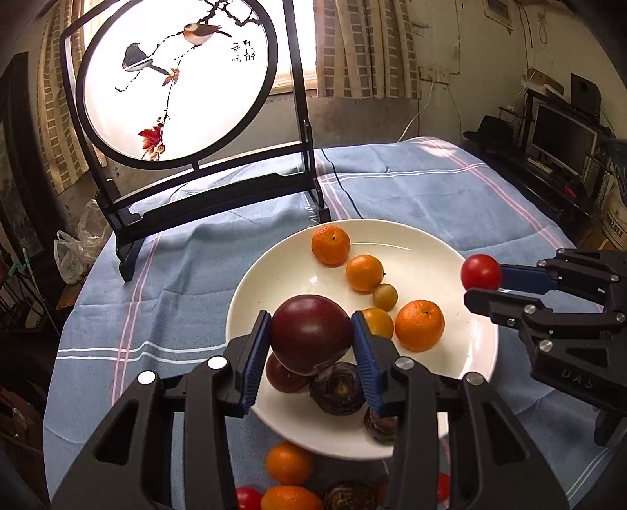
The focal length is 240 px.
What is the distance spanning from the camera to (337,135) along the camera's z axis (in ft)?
3.193

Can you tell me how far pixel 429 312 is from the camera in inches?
7.05

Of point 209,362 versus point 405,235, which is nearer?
point 209,362

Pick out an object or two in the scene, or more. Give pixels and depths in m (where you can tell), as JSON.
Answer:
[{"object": "dark purple plum", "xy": [310, 334], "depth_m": 0.101}, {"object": "white plate", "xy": [443, 251], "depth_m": 0.244}, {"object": "cable", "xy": [345, 192]}, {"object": "black-framed round bird screen", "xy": [176, 79], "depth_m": 0.216}, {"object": "red tomato", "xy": [481, 272], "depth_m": 0.122}]

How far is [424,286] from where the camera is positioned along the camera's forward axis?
241 mm

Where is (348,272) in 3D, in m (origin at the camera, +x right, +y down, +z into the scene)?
(0.038, 0.015, 0.236)

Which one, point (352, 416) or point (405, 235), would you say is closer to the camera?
point (352, 416)

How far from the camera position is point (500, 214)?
0.322 m

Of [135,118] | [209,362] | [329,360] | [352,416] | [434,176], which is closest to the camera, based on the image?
[209,362]

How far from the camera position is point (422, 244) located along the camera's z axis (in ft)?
0.855

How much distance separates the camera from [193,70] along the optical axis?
217mm

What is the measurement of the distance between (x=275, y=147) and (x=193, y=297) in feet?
0.779

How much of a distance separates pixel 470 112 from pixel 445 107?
189mm

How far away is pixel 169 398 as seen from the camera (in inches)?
2.41

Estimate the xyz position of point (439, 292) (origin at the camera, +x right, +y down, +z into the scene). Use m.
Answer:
(0.140, 0.037, 0.231)

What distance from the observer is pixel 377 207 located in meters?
0.368

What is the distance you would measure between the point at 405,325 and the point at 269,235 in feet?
0.769

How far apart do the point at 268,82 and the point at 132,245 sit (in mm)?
346
